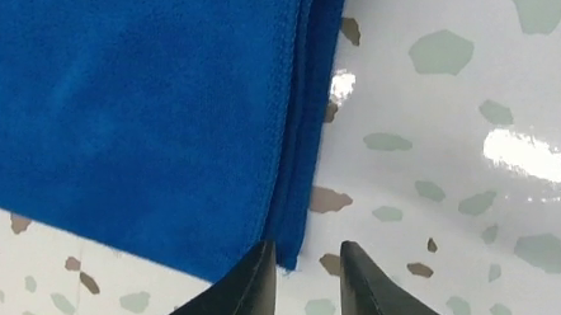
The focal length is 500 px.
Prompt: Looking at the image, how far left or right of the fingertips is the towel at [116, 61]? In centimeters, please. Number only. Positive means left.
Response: +6.8

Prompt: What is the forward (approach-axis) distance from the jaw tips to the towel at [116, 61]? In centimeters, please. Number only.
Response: 6.8

